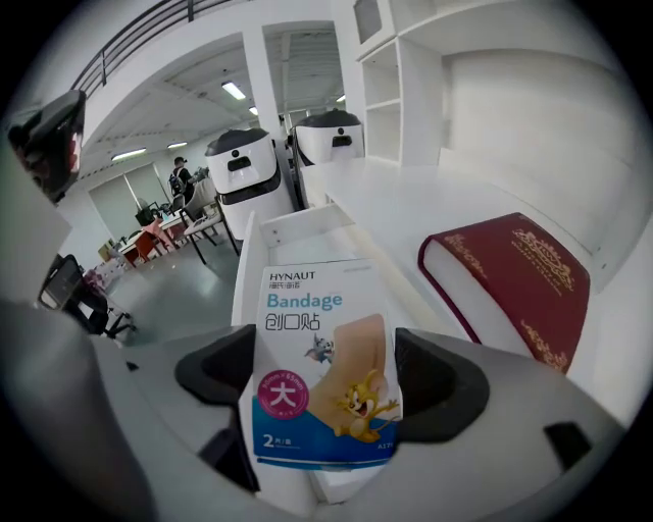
the box at x=320, y=366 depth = 0.067 m
camera range to the spot at x=372, y=300 = 0.086 m
camera range to the spot at x=295, y=203 = 1.641 m
the spot at x=241, y=197 depth from viewpoint = 1.065 m
the spot at x=210, y=261 z distance from camera = 1.687 m
the spot at x=248, y=164 depth (from camera) = 0.953 m
closest to lens, the spot at x=303, y=383 or the spot at x=213, y=154 = the spot at x=303, y=383
